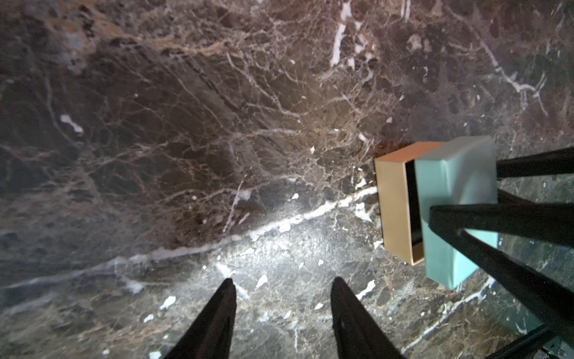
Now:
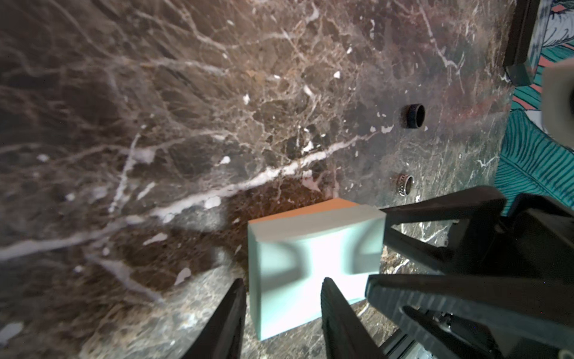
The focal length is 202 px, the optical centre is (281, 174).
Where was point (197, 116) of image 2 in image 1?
[278, 165]
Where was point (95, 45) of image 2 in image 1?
[224, 128]
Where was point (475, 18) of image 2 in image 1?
[560, 34]
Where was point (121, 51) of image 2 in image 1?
[237, 129]
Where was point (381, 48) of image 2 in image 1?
[435, 89]
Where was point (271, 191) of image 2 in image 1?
[329, 220]
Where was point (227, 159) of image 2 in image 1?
[296, 195]
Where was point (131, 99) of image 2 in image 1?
[240, 158]
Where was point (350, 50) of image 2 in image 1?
[402, 97]
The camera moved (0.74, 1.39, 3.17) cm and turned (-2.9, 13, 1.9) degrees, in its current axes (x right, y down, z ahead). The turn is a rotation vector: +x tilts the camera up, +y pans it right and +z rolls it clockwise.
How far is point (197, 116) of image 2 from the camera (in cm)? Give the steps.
Same point in image 1: (278, 165)
Lens distortion: small
Without the rotation = (278, 165) rotated by (2.9, -13, -1.9) degrees = (231, 155)
Shift in y = 155 - 116 = 39 px
Pixels from centre = 155 - 174 = -19 px
Depth = (focal length × move down - pixels from centre × move ahead) / shift = (202 × 1.39 - (-19) × 3.17) / 39 = (280.78 - (-60.23)) / 39 = 341.01 / 39 = 8.7 cm
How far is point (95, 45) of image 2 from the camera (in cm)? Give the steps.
Same point in image 1: (224, 128)
Lens distortion: small, but non-square pixels can throw off triangulation
Depth ≈ 7.0 cm
